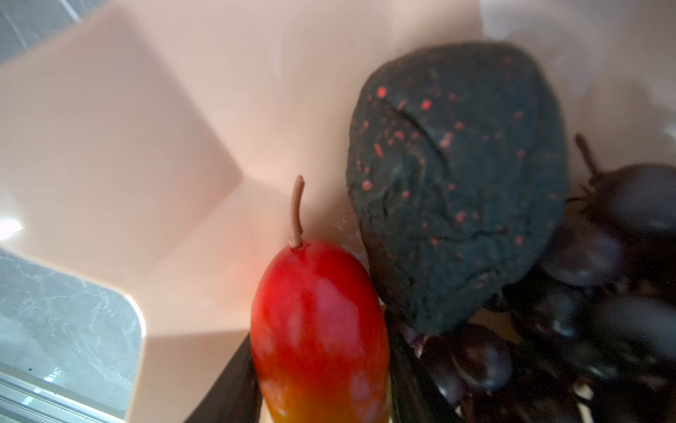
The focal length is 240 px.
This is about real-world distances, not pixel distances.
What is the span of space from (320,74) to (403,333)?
86 mm

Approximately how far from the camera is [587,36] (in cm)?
6.7

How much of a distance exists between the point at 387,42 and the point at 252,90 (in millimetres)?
42

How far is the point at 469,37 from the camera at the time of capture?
6.9cm

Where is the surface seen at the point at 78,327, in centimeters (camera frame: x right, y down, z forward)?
(-17.9, 8.2, 16.9)

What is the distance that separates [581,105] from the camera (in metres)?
0.077

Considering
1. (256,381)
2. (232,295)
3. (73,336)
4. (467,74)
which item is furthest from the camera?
(73,336)

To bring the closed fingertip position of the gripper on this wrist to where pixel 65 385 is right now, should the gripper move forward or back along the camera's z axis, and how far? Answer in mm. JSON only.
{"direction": "forward", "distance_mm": 105}

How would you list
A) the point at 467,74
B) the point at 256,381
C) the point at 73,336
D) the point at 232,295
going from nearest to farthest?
1. the point at 467,74
2. the point at 256,381
3. the point at 232,295
4. the point at 73,336

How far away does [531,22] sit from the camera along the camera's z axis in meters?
0.066

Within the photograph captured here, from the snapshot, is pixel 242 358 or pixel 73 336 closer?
pixel 242 358

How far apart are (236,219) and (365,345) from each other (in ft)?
0.191

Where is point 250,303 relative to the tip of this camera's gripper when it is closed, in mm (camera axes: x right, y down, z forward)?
(-32, -12, 5)

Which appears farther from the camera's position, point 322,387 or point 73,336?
point 73,336

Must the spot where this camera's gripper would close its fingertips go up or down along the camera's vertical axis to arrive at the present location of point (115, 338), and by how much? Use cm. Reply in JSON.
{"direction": "down", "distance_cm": 3.9}

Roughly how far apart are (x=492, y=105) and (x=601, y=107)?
6.1cm

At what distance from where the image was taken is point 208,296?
0.088 metres

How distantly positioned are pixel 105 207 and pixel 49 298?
0.178m

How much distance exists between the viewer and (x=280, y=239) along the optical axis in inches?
3.85

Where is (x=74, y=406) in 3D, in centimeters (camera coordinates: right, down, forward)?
(-22.9, 17.0, 21.3)

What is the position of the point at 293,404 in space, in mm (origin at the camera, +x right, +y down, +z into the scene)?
(-10, 50, 63)

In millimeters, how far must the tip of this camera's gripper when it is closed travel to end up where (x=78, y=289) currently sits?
174

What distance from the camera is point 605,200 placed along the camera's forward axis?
2.49 inches

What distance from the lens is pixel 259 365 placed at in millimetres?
71

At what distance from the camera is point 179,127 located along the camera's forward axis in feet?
0.203
